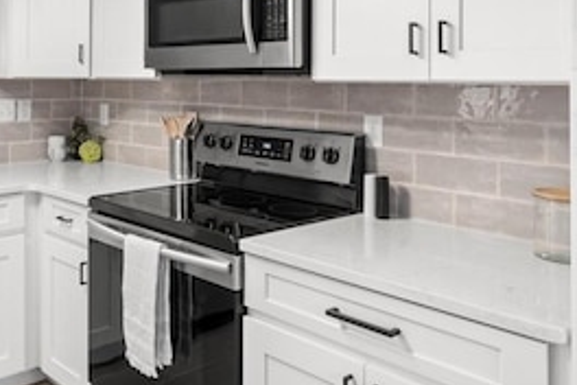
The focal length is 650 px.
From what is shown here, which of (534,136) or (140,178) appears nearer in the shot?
(534,136)

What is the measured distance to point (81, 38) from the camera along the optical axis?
2.81 metres

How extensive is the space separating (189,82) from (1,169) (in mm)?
1038

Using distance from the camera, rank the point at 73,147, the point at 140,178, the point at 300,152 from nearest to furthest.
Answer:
the point at 300,152 < the point at 140,178 < the point at 73,147

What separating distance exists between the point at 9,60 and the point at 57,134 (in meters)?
0.62

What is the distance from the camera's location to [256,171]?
2.54 m

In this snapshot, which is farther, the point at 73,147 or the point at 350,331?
the point at 73,147

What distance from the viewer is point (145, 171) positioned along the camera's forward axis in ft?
10.1

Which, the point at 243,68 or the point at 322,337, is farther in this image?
the point at 243,68

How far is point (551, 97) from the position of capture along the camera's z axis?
1.95 metres

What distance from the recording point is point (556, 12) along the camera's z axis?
1626 mm

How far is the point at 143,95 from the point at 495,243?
1.79 meters

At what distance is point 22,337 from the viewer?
2.69m

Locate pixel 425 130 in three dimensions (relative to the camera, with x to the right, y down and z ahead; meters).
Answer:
(0.41, -0.21, 2.20)

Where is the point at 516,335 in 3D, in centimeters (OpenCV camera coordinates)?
(42, 26, 145)

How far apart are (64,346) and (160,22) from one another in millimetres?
1349

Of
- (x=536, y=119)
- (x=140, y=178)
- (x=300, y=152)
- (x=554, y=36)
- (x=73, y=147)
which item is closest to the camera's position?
(x=554, y=36)

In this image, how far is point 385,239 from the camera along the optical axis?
1.97 metres

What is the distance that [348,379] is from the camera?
1.69 meters

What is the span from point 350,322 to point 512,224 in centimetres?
67

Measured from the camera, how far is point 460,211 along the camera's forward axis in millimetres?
2157

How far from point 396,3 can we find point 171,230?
3.05 feet

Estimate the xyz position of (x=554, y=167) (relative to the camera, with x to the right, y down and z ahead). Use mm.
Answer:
(689, -87, 1966)
